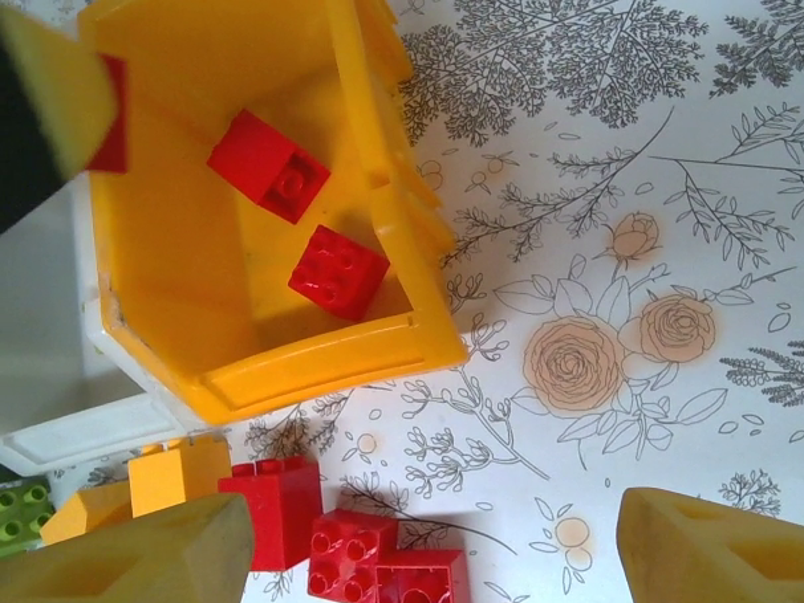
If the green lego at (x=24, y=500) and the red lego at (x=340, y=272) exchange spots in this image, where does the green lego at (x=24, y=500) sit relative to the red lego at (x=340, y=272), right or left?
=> right
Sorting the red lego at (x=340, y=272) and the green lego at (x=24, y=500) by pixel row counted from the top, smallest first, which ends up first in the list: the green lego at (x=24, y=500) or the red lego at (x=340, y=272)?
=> the red lego
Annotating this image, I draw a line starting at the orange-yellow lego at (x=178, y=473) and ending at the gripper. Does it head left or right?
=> right
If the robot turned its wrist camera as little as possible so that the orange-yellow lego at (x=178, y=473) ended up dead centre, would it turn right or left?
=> left
